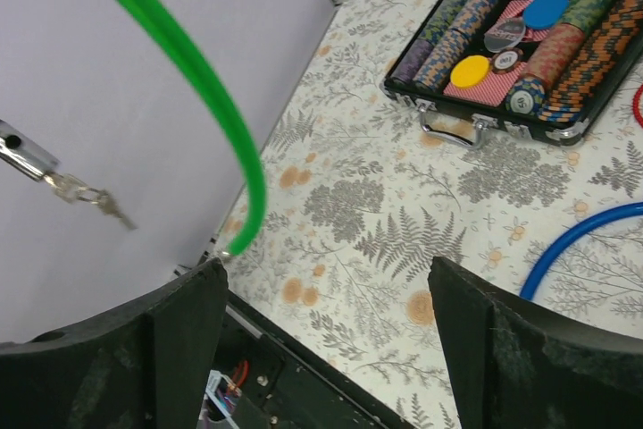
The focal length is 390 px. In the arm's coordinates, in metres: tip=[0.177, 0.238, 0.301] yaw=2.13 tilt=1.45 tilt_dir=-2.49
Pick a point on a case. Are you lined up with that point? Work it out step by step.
Case: at (490, 118)
Where the gripper would land, going straight down: (533, 369)
Error right in the picture: about 0.032 m (measured in the arm's xy plane; from this camera angle, the point appears left of the landing spot)
Error up in the picture: about 0.266 m
Picture right, in the arm's axes = (cos(yaw), sin(yaw)) = (cos(2.13), sin(2.13)) = (-0.531, 0.848)
Picture up, in the arm's axes = (-sin(yaw), cos(yaw)) = (-0.848, -0.531)
Move = error right * picture right + error up * picture up = 0.032 * (-0.531, 0.848) + 0.266 * (-0.848, -0.531) = (-0.243, -0.114) m
Target = tip + move = (0.177, 0.238) + (-0.243, -0.114) = (-0.066, 0.124) m
Length of the move = sqrt((-0.243)^2 + (-0.114)^2) = 0.268 m
Lined up (within 0.02 m)? 0.268 >= 0.02, so no
